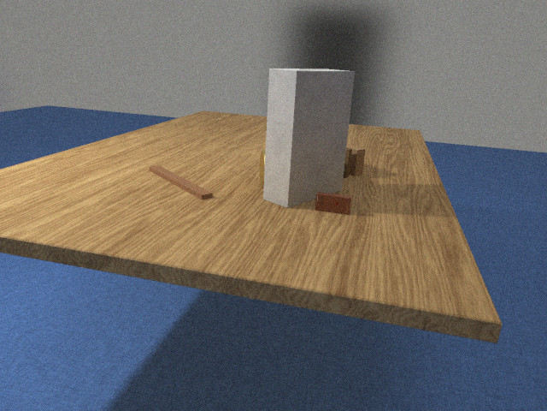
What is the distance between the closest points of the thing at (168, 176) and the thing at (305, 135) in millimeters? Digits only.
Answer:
102
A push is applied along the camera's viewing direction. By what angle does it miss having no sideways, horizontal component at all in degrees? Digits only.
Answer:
71
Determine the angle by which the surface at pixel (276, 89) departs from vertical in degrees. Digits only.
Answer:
0
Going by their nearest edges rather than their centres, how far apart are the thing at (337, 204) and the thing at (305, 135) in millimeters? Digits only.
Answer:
35
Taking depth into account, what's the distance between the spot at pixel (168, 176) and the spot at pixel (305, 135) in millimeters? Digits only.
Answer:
332
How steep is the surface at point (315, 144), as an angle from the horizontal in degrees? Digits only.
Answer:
90
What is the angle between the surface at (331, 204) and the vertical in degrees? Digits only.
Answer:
0
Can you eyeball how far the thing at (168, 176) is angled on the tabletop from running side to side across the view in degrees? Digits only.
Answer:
51
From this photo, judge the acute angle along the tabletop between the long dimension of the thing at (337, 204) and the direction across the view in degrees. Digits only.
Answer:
15
